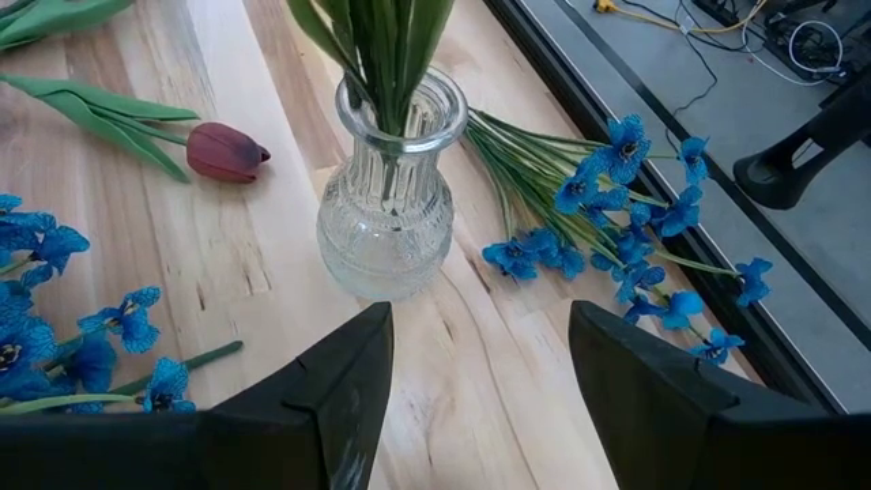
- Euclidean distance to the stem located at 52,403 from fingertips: 8 in
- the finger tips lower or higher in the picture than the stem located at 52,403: higher
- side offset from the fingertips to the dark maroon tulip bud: left 6 in
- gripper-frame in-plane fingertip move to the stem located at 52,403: left 7 in / down 3 in
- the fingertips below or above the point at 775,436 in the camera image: above
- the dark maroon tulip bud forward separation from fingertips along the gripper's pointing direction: 7 in
